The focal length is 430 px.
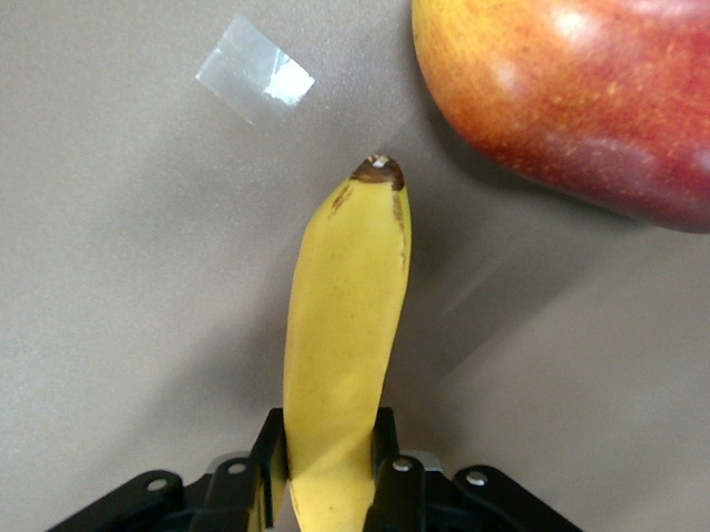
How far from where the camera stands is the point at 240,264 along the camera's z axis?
5.92 inches

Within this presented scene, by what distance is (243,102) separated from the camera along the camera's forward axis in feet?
0.441

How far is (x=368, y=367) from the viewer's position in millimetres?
130

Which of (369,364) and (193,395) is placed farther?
(193,395)

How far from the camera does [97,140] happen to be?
135 mm

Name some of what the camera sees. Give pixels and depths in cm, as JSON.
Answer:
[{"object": "banana", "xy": [338, 378], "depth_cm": 13.1}]

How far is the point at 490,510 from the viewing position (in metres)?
0.097

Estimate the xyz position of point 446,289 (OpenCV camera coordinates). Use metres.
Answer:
(0.033, 0.007, 0.160)

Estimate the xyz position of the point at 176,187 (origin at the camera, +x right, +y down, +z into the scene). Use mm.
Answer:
(-60, -27, 141)

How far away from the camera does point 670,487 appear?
0.201 m

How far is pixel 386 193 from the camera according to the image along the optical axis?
4.66 inches

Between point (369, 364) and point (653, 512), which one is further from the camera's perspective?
point (653, 512)

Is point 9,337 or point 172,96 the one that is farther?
point 9,337

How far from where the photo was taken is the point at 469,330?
0.167m

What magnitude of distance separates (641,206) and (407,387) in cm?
10.4

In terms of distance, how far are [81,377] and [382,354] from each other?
11.7cm

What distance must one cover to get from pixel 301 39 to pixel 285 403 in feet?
0.371

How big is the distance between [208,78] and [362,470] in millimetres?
134
